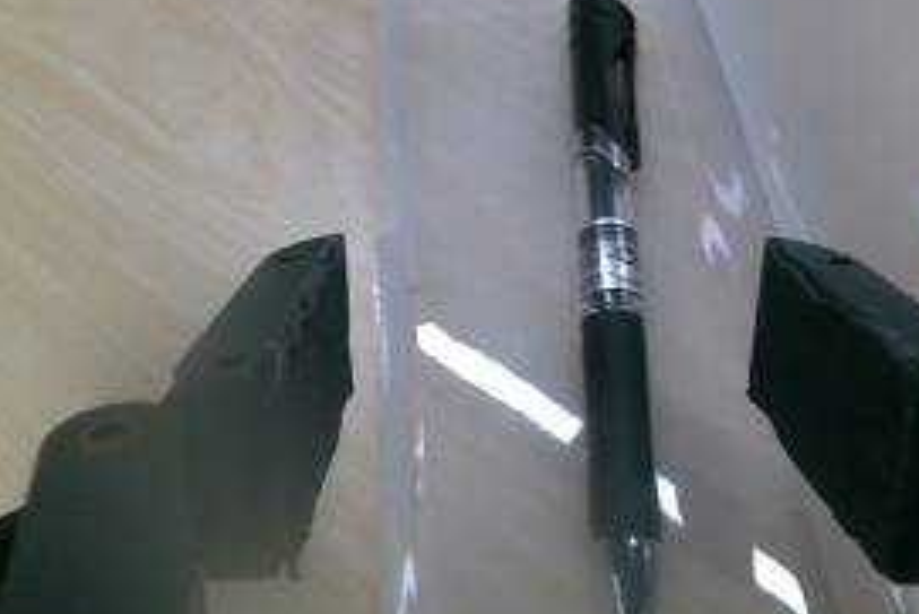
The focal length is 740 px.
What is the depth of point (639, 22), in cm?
18.7
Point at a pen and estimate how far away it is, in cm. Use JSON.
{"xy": [601, 18], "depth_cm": 17.4}
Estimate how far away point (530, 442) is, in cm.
13.5
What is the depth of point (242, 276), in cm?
15.9
